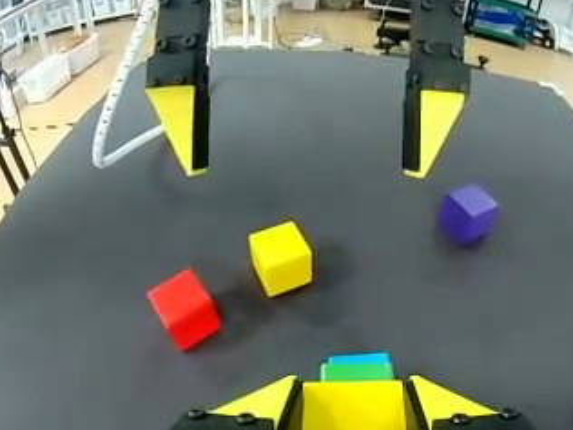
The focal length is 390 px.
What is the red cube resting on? The red cube is on the dark grey table.
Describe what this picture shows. A robot's gripper fingers with yellow tips are seen over a dark table holding several colored cubes, with a cluttered room in the background.
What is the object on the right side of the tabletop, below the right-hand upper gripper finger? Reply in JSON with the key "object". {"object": "purple cube"}
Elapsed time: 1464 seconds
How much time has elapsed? The elapsed time is 1464 seconds.
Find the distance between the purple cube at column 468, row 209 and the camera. About 25.0 cm
